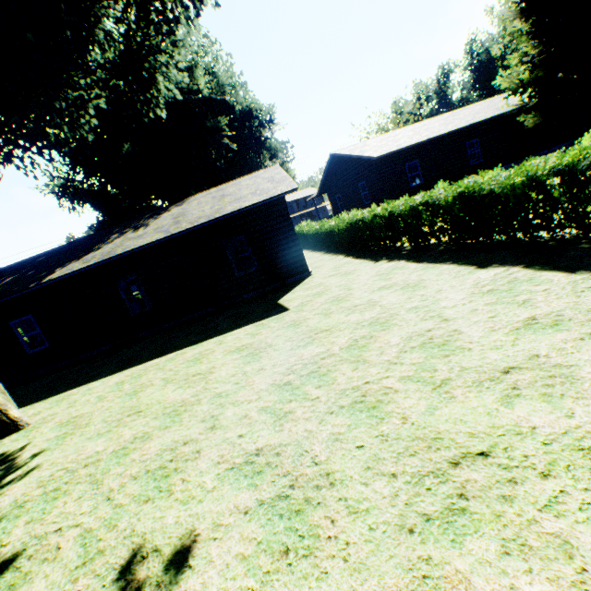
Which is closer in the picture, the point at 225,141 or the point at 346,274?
the point at 346,274

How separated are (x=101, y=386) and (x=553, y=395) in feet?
31.9

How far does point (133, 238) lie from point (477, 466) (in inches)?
548

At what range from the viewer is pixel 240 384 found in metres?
5.28

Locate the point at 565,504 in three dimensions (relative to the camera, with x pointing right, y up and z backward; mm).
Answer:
(1756, -1360, -1921)

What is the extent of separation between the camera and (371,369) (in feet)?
13.9

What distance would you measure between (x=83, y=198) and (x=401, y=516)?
129ft

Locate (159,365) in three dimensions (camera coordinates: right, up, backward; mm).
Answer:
(-3803, -1946, -8250)

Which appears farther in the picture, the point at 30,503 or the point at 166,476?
the point at 30,503

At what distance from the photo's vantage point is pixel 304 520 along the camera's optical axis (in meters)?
2.45

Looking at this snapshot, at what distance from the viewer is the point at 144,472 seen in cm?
383

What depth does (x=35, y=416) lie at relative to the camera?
774 centimetres

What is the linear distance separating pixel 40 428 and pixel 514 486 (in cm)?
897

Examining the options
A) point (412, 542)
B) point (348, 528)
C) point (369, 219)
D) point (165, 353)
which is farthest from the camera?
point (369, 219)

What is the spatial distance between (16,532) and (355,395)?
447cm

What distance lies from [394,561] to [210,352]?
6.47 m

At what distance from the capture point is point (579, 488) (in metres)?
1.98

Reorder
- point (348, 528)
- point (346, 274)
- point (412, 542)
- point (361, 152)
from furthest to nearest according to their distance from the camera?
point (361, 152)
point (346, 274)
point (348, 528)
point (412, 542)

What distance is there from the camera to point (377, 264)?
34.9 ft

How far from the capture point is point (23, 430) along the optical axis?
7039 mm

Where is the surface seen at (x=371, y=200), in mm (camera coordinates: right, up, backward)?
(5644, 7012, -21891)

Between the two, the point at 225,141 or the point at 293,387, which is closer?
the point at 293,387

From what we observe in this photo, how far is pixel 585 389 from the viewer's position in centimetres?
269
